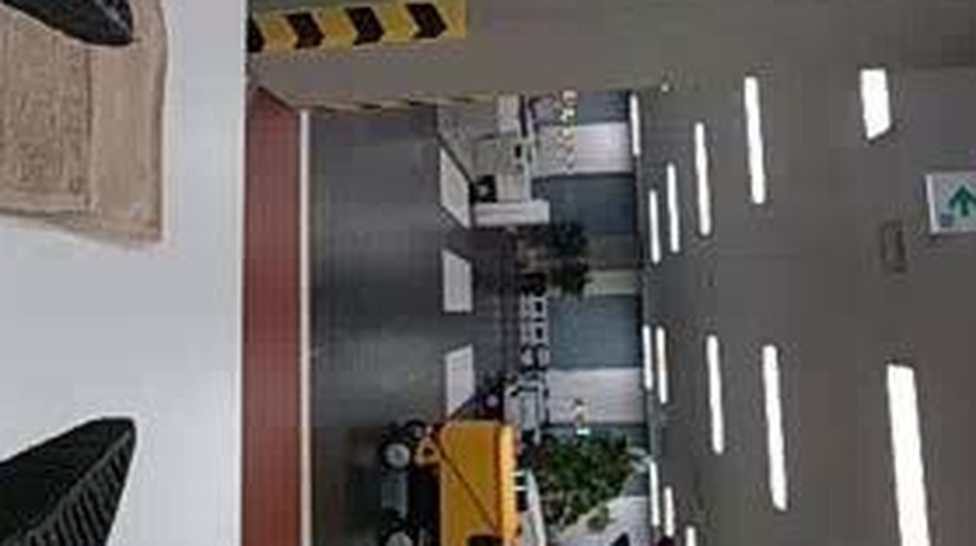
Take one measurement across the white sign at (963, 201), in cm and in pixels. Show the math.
True span ≈ 22.2 cm
Endpoints: (963, 173), (963, 232)
Span in pixels = 232 − 173 = 59 px
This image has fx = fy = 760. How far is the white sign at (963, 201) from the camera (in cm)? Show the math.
Depth = focal length × true span ÷ span in pixels = 760 × 22.2 ÷ 59 = 286.0 cm
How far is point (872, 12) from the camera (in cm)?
222.5
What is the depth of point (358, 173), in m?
4.17
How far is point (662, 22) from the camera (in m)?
2.28
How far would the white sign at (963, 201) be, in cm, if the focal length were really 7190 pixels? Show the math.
Depth = focal length × true span ÷ span in pixels = 7190 × 22.2 ÷ 59 = 2705.4 cm
